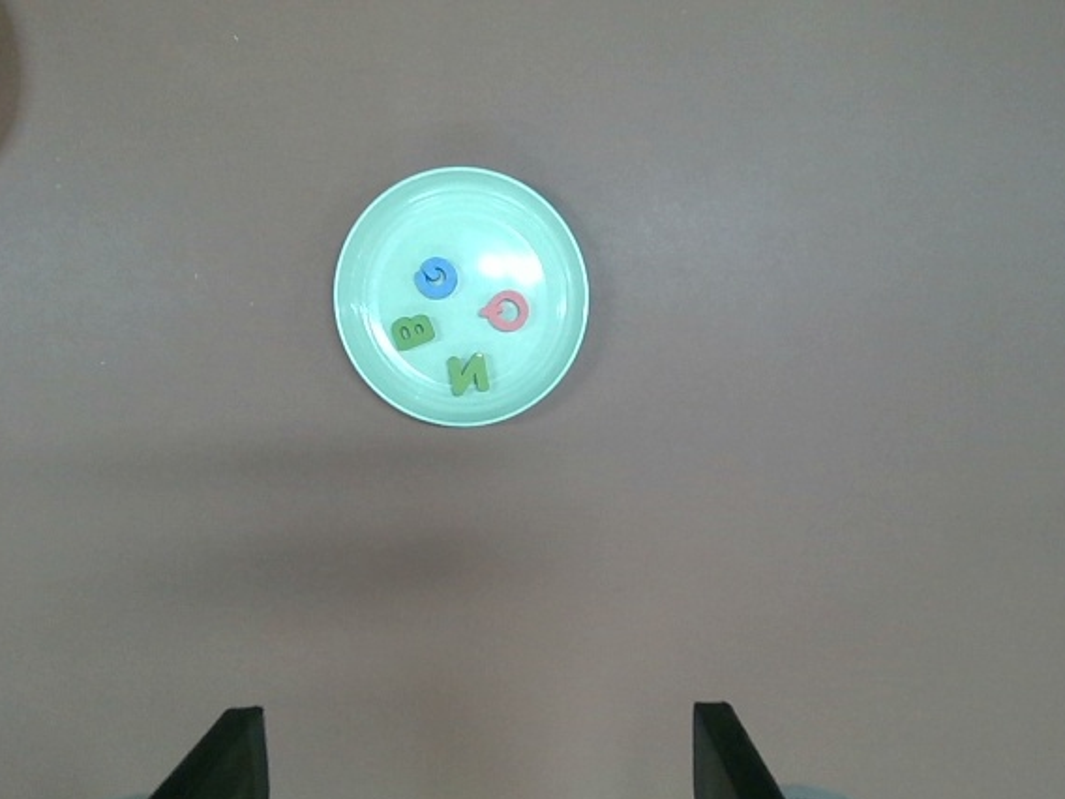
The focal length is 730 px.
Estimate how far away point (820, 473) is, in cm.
60.8
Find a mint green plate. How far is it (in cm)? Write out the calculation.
Position in the image: (467, 355)
Endpoints: (403, 181), (518, 411)
Size in pixels = √((518 - 403)² + (411 - 181)²) = 257 px
True size ≈ 19.6 cm
Distance = focal length · true size / size in pixels = 730 · 19.6 / 257 = 55.7 cm
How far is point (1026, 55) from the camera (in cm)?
55.0
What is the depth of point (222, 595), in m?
0.632
